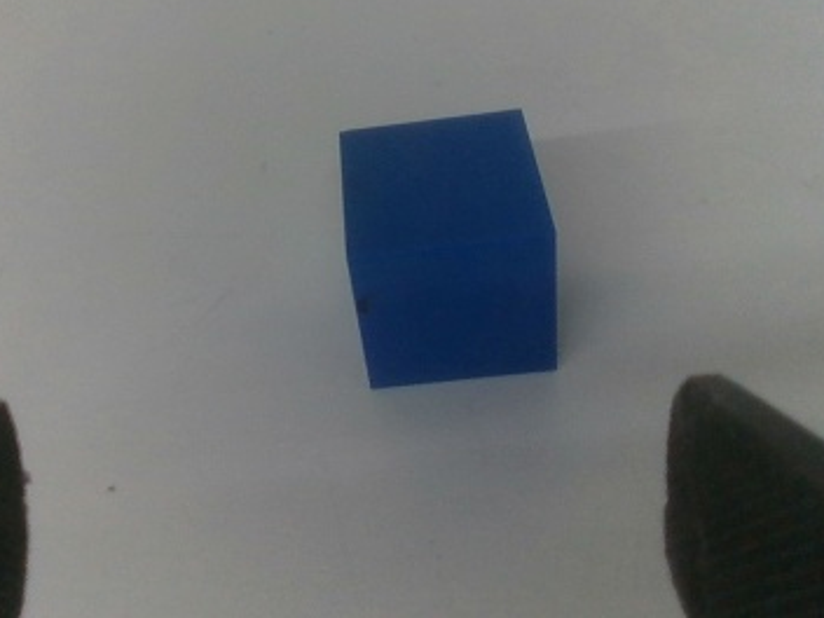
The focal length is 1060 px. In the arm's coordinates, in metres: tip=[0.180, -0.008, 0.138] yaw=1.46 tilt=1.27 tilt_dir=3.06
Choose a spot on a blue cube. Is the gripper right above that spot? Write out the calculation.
Blue cube: pixel (443, 251)
Where the gripper would land: below the picture
Error right in the picture ≈ 0.017 m
Error up in the picture ≈ 0.101 m
Picture right, in the arm's axes = (cos(yaw), sin(yaw)) = (cos(1.46), sin(1.46)) = (0.111, 0.994)
Picture up, in the arm's axes = (-sin(yaw), cos(yaw)) = (-0.994, 0.111)
Move = error right × picture right + error up × picture up = 0.017 × (0.111, 0.994) + 0.101 × (-0.994, 0.111) = (-0.099, 0.028) m
Target = tip + move = (0.180, -0.008) + (-0.099, 0.028) = (0.081, 0.020) m
Length of the move = √((-0.099)² + 0.028²) = 0.103 m
Lined up (within 0.02 m)? 0.103 ≥ 0.02, so no
